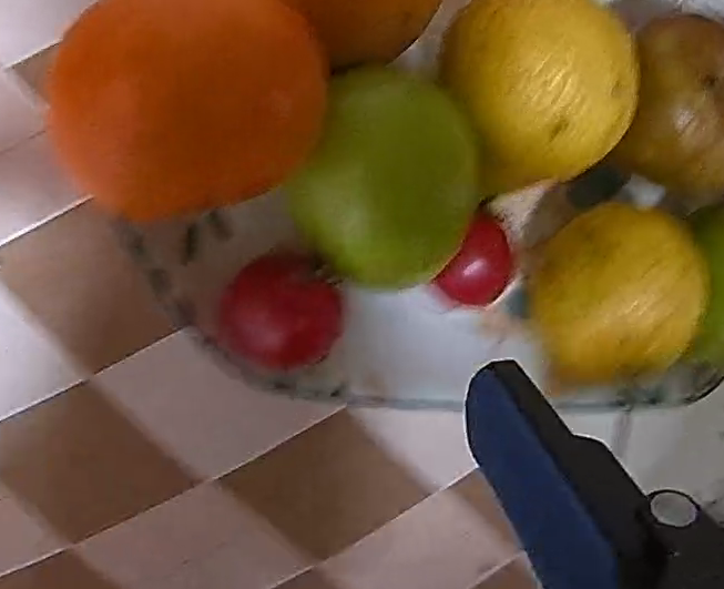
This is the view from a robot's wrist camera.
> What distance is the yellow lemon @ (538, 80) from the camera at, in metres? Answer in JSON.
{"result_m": 0.168}
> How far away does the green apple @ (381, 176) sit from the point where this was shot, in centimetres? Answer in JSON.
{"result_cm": 15.9}
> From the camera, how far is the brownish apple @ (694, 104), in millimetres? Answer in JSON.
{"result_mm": 190}
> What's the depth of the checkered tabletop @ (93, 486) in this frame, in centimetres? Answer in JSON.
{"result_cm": 19.9}
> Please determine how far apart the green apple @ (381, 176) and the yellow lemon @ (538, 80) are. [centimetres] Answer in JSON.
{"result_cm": 5.1}
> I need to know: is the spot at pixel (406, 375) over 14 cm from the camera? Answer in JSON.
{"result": true}
